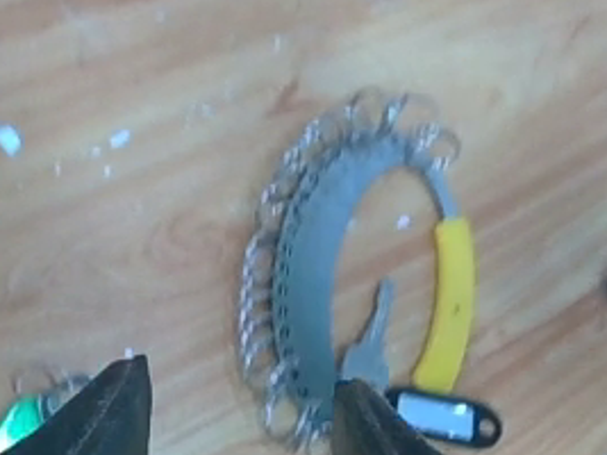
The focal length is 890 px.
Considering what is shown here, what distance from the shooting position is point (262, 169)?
1.156 ft

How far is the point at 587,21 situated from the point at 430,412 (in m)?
0.23

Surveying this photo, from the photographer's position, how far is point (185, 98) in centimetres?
34.2

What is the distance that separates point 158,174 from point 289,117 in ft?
0.21

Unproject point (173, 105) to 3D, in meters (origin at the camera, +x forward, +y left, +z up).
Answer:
(0.340, 0.050, 0.046)

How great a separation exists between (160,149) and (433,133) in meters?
0.13

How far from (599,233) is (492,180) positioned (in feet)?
0.22

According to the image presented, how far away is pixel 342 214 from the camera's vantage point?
0.36m

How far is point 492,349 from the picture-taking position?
0.39 metres

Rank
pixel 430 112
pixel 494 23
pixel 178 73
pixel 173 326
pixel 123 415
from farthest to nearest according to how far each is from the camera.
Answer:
pixel 494 23
pixel 430 112
pixel 178 73
pixel 173 326
pixel 123 415

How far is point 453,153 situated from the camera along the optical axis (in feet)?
1.32

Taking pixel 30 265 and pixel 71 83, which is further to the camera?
pixel 71 83

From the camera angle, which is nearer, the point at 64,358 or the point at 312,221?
the point at 64,358

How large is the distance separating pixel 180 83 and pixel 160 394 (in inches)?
4.69

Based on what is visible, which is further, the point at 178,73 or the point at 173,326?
the point at 178,73

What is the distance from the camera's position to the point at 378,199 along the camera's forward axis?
37.7 cm

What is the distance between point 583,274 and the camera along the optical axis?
426 millimetres

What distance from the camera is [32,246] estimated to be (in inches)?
11.85

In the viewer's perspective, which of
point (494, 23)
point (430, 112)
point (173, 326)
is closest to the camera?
point (173, 326)

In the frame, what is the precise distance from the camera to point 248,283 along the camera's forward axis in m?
0.34

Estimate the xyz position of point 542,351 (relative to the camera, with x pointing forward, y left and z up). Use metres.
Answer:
(0.403, -0.106, -0.056)

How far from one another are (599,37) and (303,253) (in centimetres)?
21.7

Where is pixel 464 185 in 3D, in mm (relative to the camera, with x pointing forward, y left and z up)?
(402, -71, 18)
